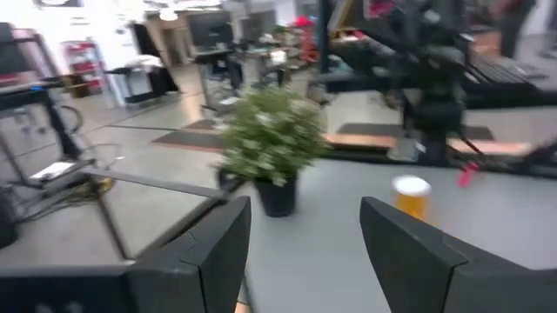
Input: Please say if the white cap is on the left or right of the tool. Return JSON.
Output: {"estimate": "right"}
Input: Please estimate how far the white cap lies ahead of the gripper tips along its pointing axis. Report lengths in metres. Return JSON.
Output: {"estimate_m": 0.272}
